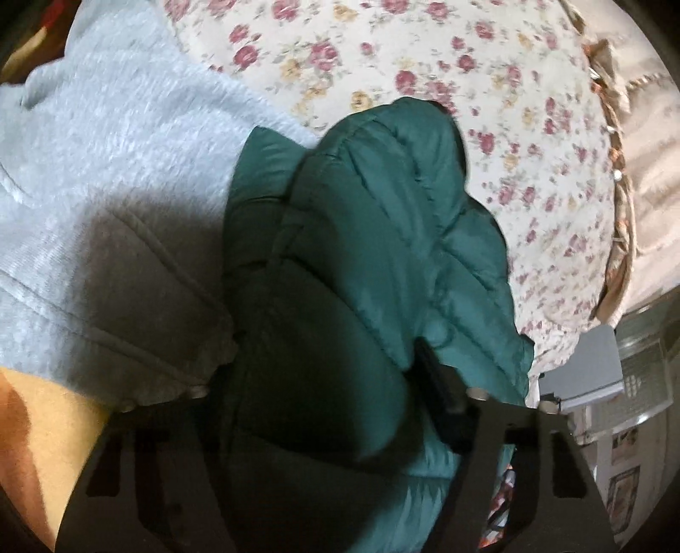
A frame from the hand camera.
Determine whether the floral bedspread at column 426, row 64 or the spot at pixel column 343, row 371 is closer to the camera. spot at pixel column 343, row 371
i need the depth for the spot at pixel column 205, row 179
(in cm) 11.2
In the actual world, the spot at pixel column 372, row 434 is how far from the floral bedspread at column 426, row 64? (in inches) 11.2
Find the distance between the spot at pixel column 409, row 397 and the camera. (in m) 0.088
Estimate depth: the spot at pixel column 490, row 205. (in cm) 26.6
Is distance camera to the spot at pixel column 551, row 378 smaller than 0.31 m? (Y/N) N
